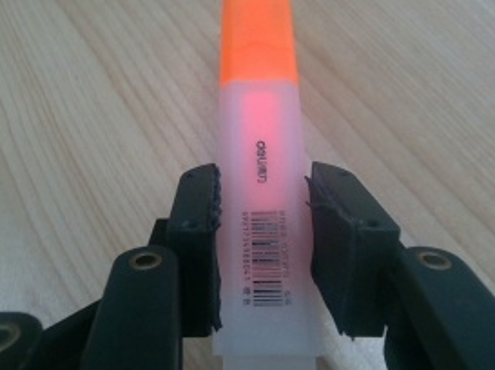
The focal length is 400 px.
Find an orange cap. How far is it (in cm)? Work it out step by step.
Location: (258, 37)
Edges: (222, 38), (293, 36)
Apparent size = sqrt((293 - 222)^2 + (38 - 36)^2) = 71 px
Physical size: about 2.0 cm
Distance from the camera = focal length * physical size / apparent size = 400 * 2.0 / 71 = 11.3 cm
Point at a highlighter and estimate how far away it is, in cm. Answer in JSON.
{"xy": [269, 345], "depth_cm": 7.3}
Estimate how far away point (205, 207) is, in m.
0.075
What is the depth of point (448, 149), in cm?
13.6
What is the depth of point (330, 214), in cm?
7.5
